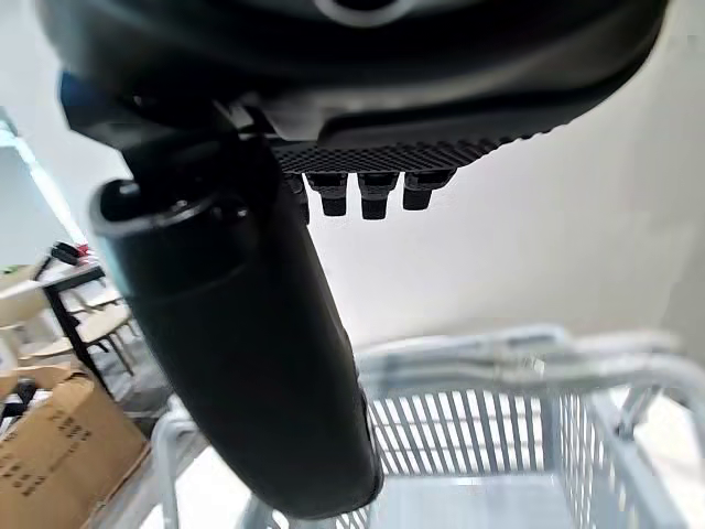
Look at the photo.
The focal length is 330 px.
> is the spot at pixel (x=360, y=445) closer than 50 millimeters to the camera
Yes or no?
no
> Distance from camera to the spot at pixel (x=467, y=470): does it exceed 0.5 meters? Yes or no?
no
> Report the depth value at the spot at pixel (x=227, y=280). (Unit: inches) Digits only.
2.3
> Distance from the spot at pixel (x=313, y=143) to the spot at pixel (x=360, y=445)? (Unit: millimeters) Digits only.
76
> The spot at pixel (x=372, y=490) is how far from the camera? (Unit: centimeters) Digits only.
9.7
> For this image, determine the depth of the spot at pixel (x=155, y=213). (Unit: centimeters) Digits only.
5.4
